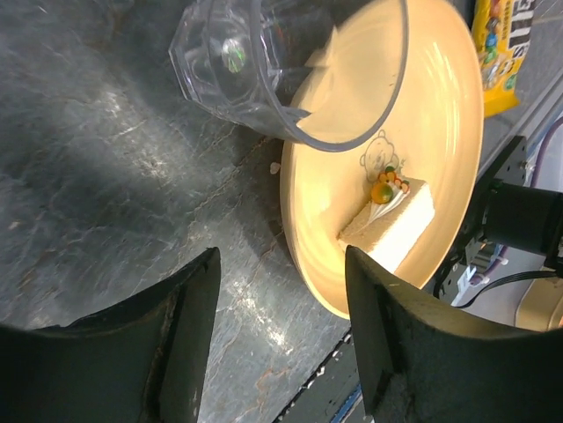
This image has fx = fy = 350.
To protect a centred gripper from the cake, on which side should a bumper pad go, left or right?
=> Right
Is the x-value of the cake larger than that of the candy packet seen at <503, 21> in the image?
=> No
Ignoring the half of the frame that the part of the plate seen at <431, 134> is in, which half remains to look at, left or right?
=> Left
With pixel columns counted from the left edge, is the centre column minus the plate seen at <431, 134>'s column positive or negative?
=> Negative
